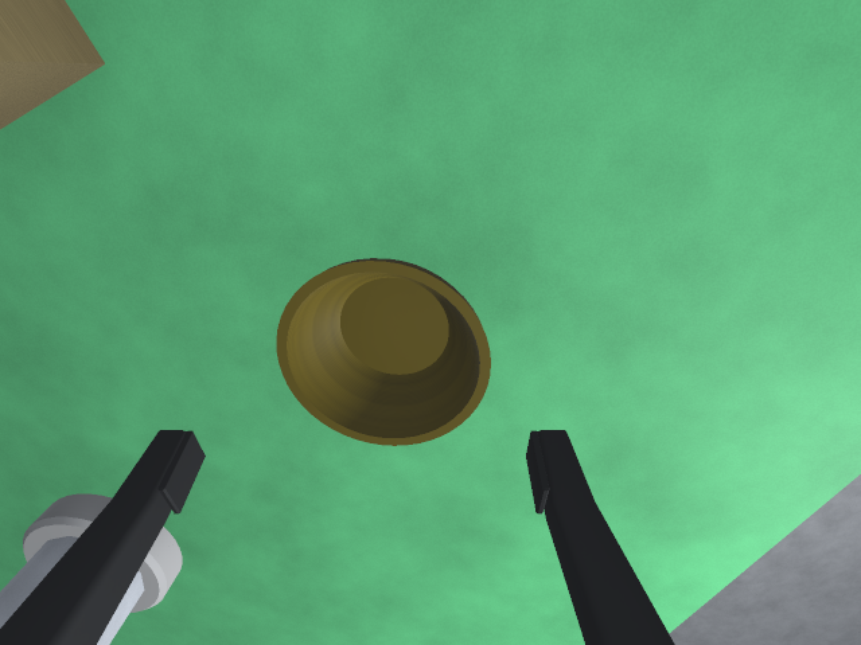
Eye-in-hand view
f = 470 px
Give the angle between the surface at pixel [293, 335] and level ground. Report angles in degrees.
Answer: 74
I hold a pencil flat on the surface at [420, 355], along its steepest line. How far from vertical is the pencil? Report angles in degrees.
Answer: 90
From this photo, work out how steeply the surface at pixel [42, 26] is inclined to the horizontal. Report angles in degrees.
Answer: 90
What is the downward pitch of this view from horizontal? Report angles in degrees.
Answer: 62
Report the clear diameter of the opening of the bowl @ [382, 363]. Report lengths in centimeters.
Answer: 7.3
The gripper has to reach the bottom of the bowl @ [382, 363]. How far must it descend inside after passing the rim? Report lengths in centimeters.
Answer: 2.7
